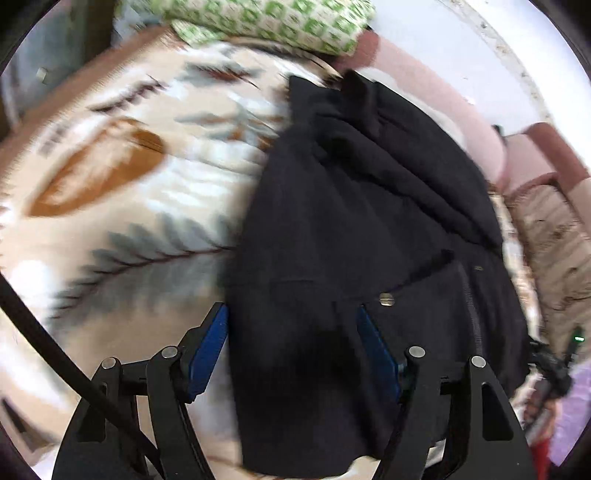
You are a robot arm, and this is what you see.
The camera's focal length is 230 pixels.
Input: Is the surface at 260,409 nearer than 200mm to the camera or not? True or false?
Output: true
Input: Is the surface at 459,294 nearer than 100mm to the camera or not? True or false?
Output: false
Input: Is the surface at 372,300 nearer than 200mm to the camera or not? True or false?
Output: true
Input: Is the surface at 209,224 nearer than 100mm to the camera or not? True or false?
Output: false
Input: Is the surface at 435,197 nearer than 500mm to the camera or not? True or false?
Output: true
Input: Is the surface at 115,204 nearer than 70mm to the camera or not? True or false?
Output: false
